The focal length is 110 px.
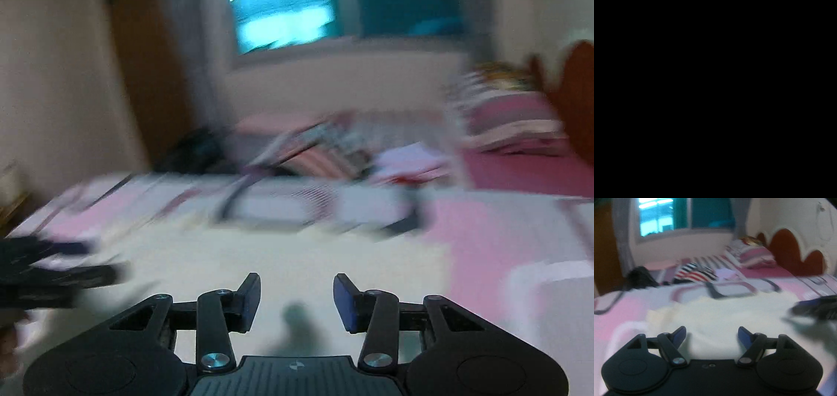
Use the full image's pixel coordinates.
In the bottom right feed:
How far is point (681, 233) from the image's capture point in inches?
56.61

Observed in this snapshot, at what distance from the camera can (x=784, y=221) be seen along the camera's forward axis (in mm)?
1015

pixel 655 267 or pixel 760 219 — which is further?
pixel 760 219

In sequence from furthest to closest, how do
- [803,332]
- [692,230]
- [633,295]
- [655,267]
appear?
[692,230], [655,267], [633,295], [803,332]

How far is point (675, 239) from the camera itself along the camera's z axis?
4.776ft

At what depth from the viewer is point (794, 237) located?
0.929 meters

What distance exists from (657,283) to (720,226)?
4.883 ft

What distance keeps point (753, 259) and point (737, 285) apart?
3.367ft

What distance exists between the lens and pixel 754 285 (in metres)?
0.360

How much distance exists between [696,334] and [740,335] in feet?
0.296

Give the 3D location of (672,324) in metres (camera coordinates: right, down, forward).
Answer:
(-0.081, 0.048, 0.213)

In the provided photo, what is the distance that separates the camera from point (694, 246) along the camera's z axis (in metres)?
1.587

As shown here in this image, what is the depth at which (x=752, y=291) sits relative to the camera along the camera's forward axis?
323 millimetres

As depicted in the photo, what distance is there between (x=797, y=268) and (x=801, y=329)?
1.271 meters

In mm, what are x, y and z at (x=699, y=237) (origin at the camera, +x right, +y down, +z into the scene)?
(-209, -989, 1538)

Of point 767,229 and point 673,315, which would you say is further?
point 767,229

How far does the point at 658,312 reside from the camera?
24.0cm

